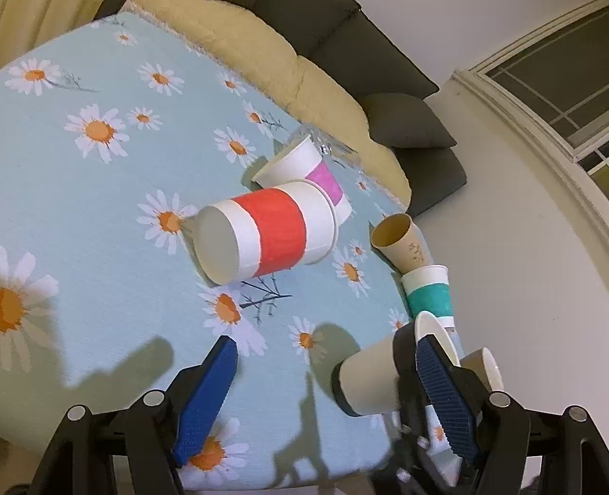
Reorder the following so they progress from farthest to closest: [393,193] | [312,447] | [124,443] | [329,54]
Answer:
[329,54]
[393,193]
[312,447]
[124,443]

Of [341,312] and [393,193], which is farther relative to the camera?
[393,193]

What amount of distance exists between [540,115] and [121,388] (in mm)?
1385

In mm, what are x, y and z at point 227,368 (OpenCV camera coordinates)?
(-30, 45, 103)

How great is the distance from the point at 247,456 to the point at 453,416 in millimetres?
130

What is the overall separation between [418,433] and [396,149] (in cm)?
118.7

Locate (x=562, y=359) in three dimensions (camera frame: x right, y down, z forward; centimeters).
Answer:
(66.7, 28.6, 50.9)

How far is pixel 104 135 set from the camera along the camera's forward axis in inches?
7.36

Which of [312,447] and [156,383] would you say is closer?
[156,383]

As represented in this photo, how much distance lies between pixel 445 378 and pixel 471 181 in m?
1.104

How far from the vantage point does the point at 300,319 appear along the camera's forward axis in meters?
0.246

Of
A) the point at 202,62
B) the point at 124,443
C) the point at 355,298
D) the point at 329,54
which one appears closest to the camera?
the point at 124,443

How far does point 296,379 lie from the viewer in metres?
0.207

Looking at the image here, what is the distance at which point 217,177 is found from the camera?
26.6 centimetres

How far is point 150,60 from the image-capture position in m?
0.276

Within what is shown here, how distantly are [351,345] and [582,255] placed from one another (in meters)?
0.796

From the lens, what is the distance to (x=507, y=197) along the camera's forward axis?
832mm

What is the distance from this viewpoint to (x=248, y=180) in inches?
11.77

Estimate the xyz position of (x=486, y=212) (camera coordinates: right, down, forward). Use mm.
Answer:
(624, -129, 884)

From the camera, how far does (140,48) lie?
0.272 metres

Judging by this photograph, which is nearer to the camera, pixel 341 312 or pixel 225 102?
pixel 341 312

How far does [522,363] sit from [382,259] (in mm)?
579

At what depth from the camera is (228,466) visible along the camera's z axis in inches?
5.20
